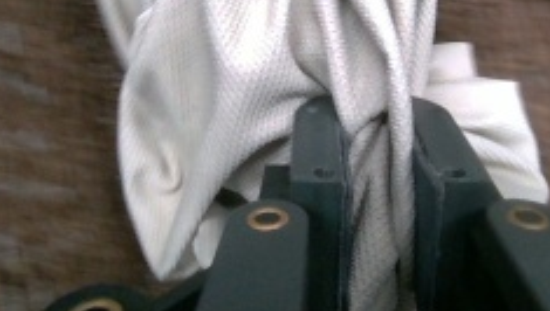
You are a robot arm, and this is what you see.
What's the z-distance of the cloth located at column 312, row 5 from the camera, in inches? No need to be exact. 3
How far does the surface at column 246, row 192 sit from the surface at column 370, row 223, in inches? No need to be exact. 1
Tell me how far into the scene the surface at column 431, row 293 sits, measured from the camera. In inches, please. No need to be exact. 3
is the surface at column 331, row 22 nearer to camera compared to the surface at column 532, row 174 Yes.
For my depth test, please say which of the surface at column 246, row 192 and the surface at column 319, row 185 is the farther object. surface at column 246, row 192
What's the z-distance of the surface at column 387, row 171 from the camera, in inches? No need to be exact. 4
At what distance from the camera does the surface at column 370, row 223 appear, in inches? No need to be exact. 4
